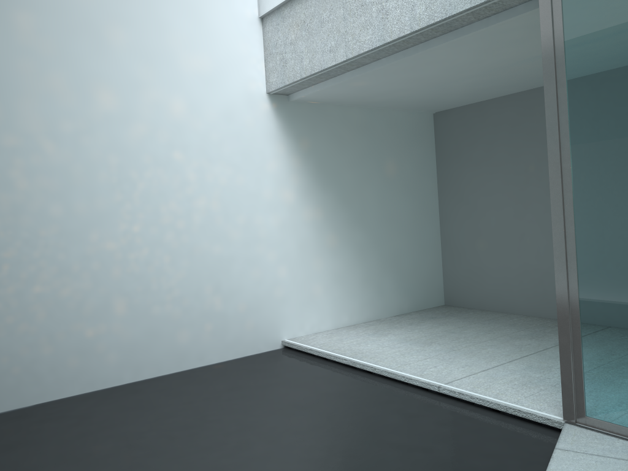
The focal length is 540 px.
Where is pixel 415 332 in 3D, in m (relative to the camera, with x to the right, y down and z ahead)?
(0.84, 0.96, 4.49)

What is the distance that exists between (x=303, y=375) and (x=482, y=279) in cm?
237

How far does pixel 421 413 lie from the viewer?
289cm

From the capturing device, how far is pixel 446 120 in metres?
5.51

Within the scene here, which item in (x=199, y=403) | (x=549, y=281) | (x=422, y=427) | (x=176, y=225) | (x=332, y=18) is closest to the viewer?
(x=422, y=427)

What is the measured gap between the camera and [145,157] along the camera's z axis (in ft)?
12.7

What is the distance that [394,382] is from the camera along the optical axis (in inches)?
134

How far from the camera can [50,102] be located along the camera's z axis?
3529mm

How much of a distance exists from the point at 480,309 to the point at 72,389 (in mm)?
3654

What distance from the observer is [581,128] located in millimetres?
2401

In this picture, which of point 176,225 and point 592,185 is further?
point 176,225

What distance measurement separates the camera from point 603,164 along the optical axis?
2331mm

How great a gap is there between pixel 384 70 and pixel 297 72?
697 mm

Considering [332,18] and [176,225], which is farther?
[176,225]

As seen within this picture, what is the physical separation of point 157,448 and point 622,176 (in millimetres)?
2454

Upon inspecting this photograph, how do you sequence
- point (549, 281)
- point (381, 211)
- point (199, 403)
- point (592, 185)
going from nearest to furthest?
point (592, 185) < point (199, 403) < point (549, 281) < point (381, 211)

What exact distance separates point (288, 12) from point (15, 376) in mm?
3143

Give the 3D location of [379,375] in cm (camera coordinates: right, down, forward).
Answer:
(43, 104, 358)

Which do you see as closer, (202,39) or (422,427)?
(422,427)

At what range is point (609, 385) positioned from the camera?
2356mm

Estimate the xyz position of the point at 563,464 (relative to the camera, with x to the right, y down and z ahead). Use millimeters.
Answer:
(972, 964, 2113)

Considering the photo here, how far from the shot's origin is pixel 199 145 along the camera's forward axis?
412 cm

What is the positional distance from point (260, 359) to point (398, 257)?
181cm
